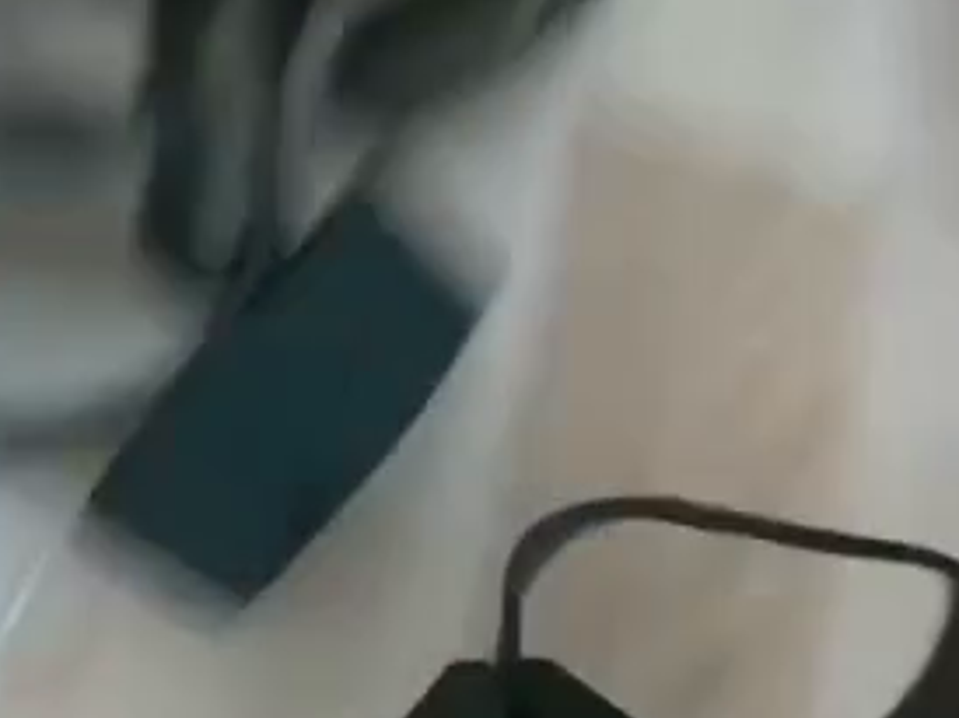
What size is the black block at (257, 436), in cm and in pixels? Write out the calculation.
True size ≈ 4.4 cm
Endpoints: (163, 555), (410, 246)
Apparent size = √((410 − 163)² + (555 − 246)²) = 396 px
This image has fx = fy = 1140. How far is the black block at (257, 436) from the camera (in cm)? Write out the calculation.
Distance from the camera = focal length × true size ÷ apparent size = 1140 × 4.4 ÷ 396 = 12.7 cm
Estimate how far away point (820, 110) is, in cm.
16.4
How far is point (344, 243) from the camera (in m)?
0.127
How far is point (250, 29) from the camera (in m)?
0.137
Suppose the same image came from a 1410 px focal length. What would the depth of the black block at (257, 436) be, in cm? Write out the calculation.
Distance from the camera = focal length × true size ÷ apparent size = 1410 × 4.4 ÷ 396 = 15.7 cm
